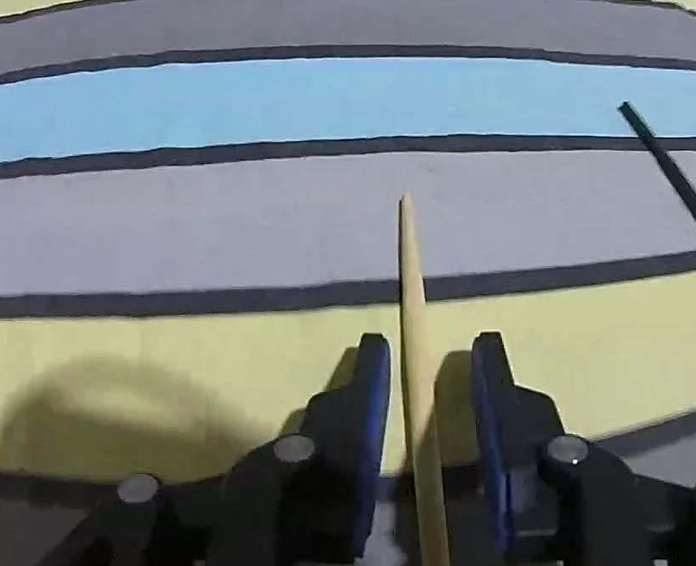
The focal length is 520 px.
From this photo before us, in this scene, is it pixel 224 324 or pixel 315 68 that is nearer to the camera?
pixel 224 324

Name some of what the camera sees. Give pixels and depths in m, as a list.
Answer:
- wooden chopstick [415,312]: 0.135 m
- striped tablecloth [267,109]: 0.168 m

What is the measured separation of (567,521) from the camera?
6.6 cm

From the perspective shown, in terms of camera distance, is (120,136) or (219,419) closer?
(219,419)

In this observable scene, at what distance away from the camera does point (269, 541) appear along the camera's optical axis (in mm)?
64

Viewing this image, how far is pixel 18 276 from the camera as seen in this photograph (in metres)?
0.136

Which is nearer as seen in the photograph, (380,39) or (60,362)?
(60,362)

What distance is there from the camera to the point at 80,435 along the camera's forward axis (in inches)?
4.62

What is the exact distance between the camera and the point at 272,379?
127 millimetres

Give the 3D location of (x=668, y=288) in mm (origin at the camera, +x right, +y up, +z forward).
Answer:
(98, -4, 139)

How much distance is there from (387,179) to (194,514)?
0.371ft

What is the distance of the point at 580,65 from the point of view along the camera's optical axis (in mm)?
186

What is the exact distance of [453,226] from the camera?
0.149 meters

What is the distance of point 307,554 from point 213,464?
0.051m

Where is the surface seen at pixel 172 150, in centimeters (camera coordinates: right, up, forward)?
(-5.8, 4.1, 15.8)

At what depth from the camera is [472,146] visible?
16.3 centimetres

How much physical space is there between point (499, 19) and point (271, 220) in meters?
0.139

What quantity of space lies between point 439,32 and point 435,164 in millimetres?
72
